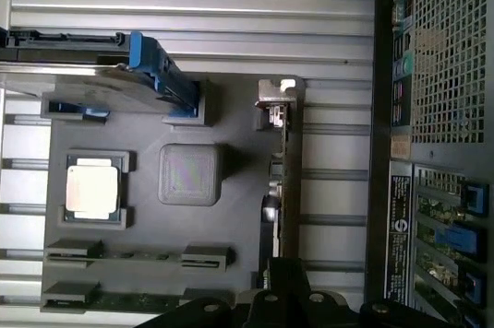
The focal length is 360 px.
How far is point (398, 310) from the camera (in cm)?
9.8
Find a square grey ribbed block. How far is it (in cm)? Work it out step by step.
Pixel: (188, 167)
Endpoints: (160, 174), (220, 176)
Apparent size = √((220 - 160)² + (176 - 174)²) = 60 px
True size ≈ 2.8 cm
Depth = focal length × true size / apparent size = 360 × 2.8 / 60 = 16.8 cm
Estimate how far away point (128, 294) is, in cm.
30.7
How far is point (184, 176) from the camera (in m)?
0.171
